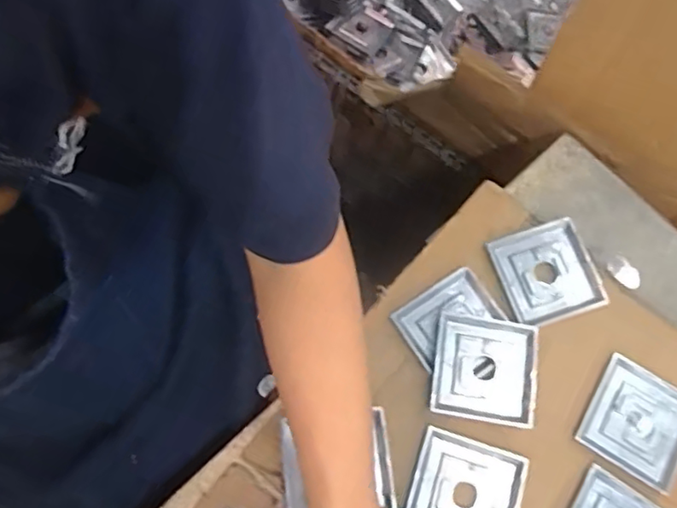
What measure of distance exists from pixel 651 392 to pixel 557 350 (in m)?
0.093

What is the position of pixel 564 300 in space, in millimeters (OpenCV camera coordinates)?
(215, 44, 561)

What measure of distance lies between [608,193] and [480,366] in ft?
0.753

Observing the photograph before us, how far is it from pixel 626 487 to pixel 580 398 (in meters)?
0.081

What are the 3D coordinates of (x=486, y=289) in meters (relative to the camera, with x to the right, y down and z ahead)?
(0.140, 0.033, 0.558)

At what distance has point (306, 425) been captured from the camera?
379 millimetres

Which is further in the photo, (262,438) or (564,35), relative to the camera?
(564,35)

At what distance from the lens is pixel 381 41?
3.241 feet

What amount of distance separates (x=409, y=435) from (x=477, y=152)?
45.4cm

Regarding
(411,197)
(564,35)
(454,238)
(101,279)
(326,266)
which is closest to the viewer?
(326,266)

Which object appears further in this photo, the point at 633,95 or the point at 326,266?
the point at 633,95

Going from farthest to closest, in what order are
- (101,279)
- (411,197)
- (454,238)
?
(411,197) > (454,238) > (101,279)

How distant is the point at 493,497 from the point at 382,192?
534mm

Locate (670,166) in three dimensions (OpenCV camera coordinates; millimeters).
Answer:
(390, -103, 693)

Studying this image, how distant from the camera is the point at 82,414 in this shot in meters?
0.504

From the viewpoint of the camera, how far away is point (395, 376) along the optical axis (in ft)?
1.742

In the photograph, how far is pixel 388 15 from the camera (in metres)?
1.008

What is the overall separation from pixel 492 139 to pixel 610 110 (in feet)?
0.486

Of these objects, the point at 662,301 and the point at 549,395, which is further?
the point at 662,301

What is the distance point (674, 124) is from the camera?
65.2 centimetres

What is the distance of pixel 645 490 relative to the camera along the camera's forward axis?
51.4 centimetres

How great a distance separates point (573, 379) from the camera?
0.538 m

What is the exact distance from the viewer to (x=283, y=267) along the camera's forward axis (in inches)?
14.97
